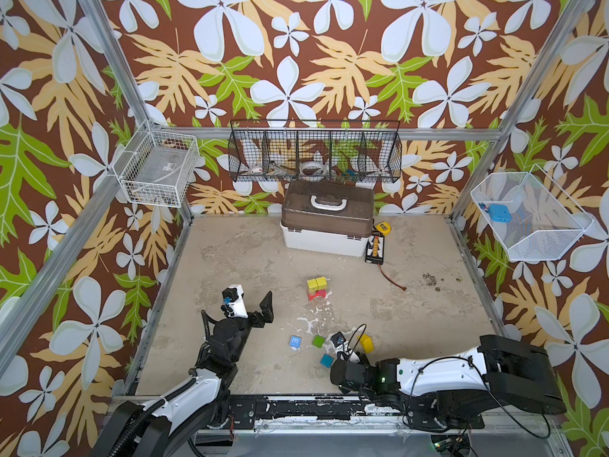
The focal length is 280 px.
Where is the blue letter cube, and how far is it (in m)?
(295, 340), 0.869 m
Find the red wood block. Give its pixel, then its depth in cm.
(318, 293), 94.9 cm
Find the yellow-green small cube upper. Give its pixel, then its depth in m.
(321, 282), 0.919 m
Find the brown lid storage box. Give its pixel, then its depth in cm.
(333, 218), 93.5 cm
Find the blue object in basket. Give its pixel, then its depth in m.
(499, 213), 0.869 m
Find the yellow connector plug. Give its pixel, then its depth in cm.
(383, 227), 116.0 cm
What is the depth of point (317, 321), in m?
0.924
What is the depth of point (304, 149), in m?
0.984
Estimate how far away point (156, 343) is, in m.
0.882
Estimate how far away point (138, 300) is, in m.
0.905
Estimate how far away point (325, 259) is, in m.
1.082
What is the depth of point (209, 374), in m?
0.620
